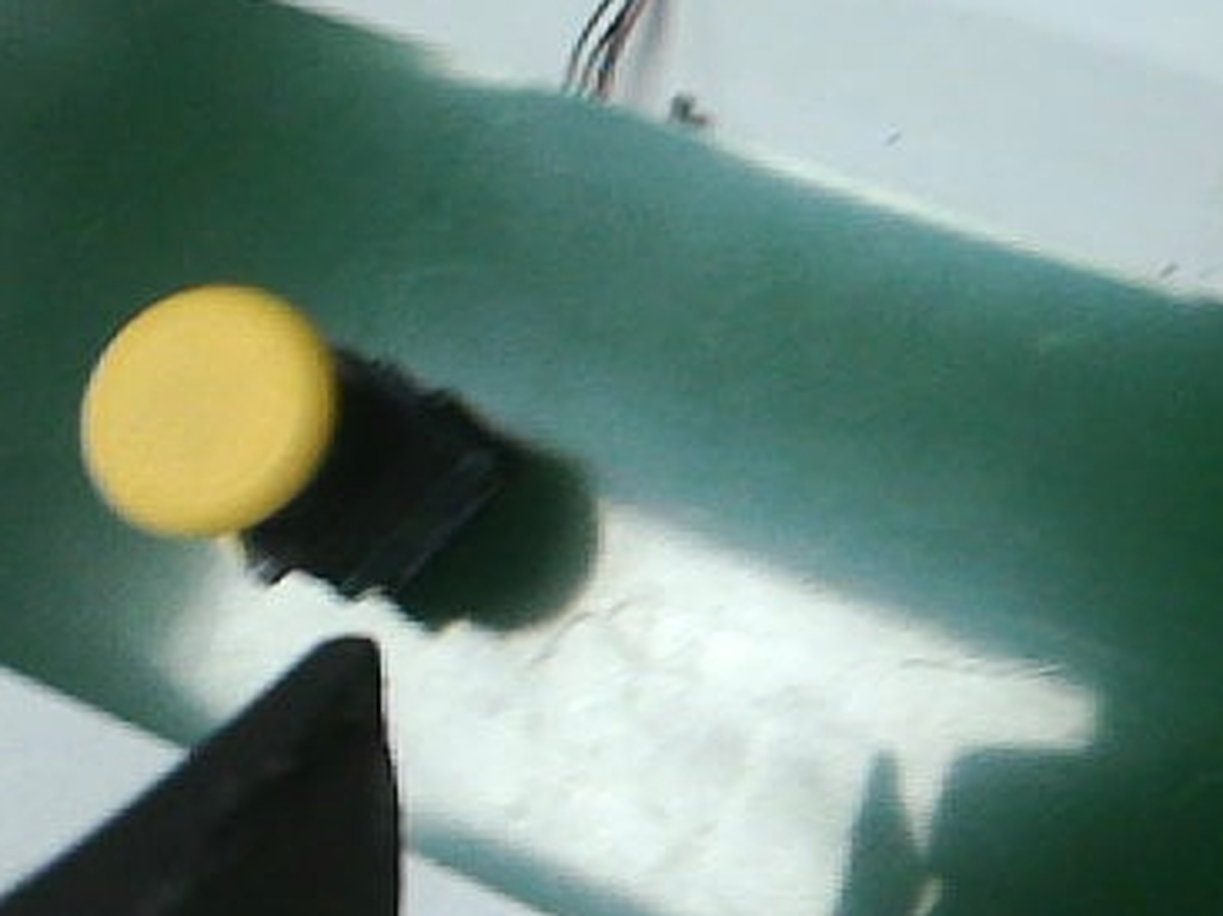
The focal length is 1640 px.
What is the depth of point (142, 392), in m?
0.239
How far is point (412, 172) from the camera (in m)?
0.330
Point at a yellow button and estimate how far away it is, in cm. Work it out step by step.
Position in the image: (212, 389)
Endpoints: (85, 411), (335, 411)
Apparent span = 335 − 85 = 250 px
Physical span ≈ 3.6 cm
Distance = focal length × physical span ÷ apparent span = 1640 × 3.6 ÷ 250 = 23.6 cm
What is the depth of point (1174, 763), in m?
0.278
